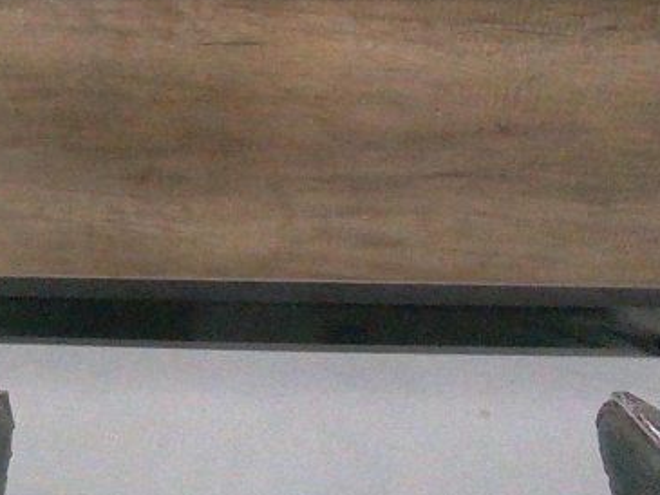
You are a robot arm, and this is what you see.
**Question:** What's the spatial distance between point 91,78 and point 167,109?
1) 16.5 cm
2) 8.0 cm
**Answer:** 2) 8.0 cm

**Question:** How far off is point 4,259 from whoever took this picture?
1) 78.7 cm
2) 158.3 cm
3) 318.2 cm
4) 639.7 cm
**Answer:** 1) 78.7 cm

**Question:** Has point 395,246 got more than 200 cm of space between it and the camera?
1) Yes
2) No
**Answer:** 2) No

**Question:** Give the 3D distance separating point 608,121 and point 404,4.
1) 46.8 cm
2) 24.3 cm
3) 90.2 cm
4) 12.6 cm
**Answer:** 2) 24.3 cm

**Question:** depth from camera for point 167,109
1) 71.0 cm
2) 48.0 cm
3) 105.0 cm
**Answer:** 1) 71.0 cm

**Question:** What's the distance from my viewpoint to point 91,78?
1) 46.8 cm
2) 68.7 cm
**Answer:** 2) 68.7 cm

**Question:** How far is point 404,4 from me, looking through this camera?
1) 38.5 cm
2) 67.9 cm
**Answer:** 2) 67.9 cm

